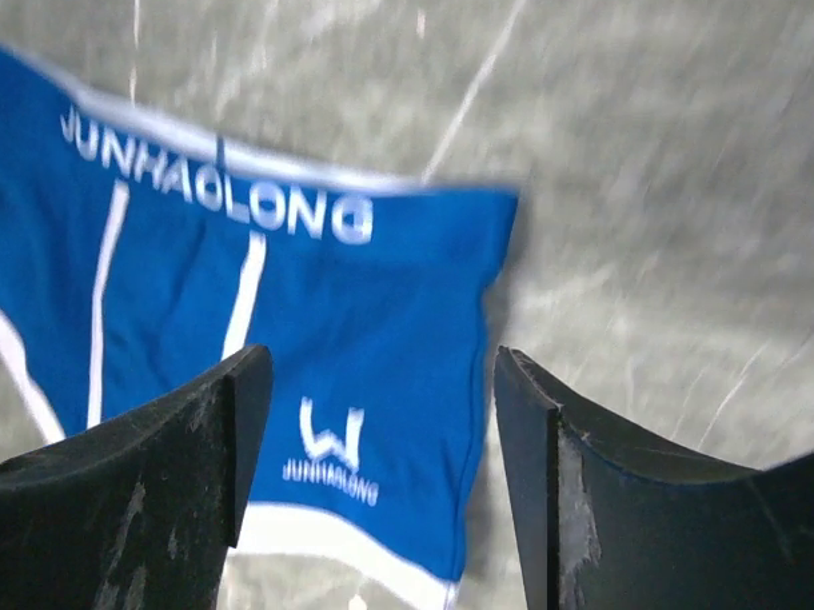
Tell me whether the blue cloth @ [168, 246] sits left of the fingers. (yes/no)
yes
What's the range from the camera to the blue cloth, in mm? A rough figure will do.
301
